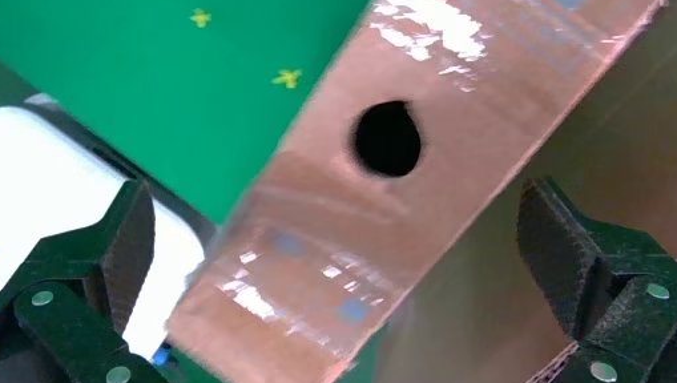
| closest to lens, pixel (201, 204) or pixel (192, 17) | Pixel (192, 17). |
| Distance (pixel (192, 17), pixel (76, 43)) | 3.6in. |
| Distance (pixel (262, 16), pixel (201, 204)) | 5.8in. |
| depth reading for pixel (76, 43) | 15.4in. |
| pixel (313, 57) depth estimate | 14.5in. |
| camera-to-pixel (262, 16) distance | 14.3in. |
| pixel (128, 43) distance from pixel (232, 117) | 3.5in. |
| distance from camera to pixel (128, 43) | 15.2in. |
